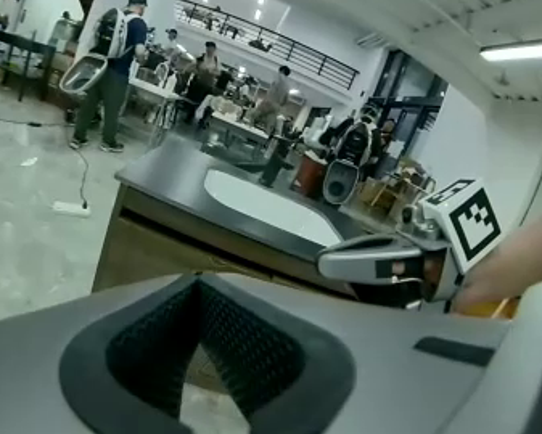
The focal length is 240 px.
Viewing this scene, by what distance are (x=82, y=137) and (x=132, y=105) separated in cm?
108.1

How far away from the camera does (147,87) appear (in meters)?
2.390

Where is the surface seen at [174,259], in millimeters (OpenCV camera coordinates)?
(-214, 105, 539)

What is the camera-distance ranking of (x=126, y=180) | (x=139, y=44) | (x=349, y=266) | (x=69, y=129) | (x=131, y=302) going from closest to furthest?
1. (x=131, y=302)
2. (x=349, y=266)
3. (x=126, y=180)
4. (x=139, y=44)
5. (x=69, y=129)

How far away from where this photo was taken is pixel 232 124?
2.777m

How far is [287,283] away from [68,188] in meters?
1.611

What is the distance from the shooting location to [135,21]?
144.8cm

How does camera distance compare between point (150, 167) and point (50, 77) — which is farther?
point (50, 77)

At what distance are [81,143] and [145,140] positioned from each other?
96.6cm

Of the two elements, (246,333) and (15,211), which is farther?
(15,211)

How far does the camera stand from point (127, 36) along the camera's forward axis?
148.7 cm

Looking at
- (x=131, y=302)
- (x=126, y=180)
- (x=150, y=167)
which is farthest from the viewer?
(x=150, y=167)

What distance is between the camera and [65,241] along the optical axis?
101.0 cm

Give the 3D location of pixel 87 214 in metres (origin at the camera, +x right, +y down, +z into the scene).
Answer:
(-1.113, 0.041, 1.246)

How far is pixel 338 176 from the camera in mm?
2496

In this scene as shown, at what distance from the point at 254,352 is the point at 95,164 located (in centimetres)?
230.8

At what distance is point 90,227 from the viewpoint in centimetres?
120.6

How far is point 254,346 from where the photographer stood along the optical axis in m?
0.083

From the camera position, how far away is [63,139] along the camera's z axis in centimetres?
174.9

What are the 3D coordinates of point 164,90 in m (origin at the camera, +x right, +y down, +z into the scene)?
(-1.240, -1.520, 2.477)

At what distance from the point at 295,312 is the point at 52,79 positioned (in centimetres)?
415.2

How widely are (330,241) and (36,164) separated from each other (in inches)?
79.39

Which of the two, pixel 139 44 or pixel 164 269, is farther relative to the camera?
pixel 139 44
